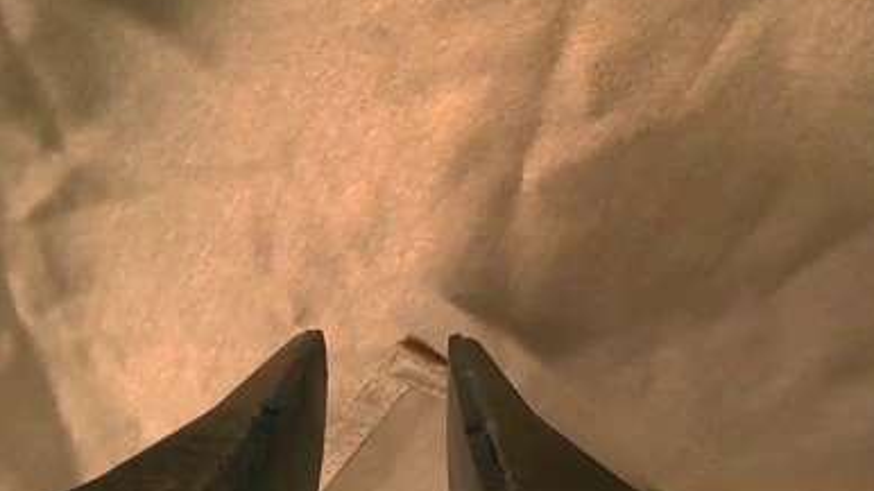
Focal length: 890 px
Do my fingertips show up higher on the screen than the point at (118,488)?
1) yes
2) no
1
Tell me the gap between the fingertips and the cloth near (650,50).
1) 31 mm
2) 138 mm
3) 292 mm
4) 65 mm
4
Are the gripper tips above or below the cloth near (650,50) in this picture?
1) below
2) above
1
